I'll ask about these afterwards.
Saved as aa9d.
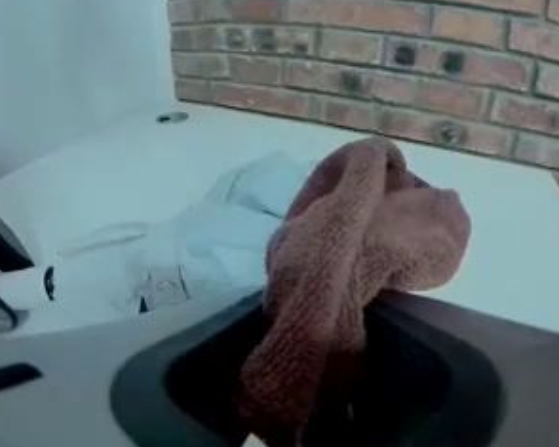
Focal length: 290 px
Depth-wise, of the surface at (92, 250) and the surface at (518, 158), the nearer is the surface at (92, 250).
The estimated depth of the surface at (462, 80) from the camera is 14 inches.
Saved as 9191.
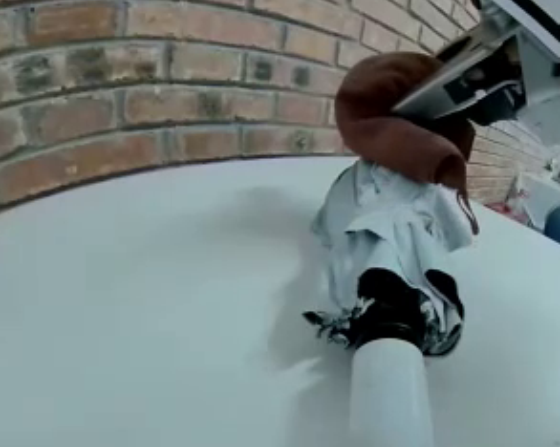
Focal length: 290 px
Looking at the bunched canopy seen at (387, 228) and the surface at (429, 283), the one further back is the bunched canopy seen at (387, 228).
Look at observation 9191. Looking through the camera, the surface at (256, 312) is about 7 inches away.
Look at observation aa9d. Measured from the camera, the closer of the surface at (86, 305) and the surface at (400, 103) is the surface at (86, 305).
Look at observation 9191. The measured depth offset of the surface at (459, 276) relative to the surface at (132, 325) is 2 inches.
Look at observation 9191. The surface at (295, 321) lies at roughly 7 inches from the camera.
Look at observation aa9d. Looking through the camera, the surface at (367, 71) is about 17 inches away.
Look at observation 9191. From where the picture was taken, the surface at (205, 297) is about 8 inches away.
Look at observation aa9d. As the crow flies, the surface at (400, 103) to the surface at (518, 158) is 9 inches.
